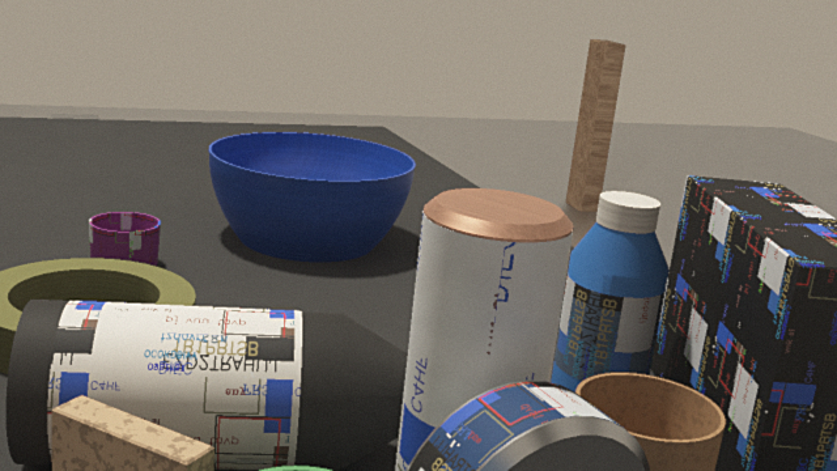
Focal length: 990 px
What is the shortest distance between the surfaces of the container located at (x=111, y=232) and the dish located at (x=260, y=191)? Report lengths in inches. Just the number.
2
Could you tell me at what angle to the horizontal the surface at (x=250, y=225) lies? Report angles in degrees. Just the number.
64
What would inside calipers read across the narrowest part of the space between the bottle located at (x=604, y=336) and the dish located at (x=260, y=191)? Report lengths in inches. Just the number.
7
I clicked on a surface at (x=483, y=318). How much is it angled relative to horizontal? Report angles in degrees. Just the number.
90
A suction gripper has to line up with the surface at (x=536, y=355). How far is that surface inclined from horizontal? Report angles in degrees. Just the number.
90
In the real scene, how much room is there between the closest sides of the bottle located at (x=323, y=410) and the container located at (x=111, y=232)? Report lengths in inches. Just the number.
7
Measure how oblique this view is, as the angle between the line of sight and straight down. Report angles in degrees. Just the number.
73
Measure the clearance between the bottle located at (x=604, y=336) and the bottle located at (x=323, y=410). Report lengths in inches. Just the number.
3
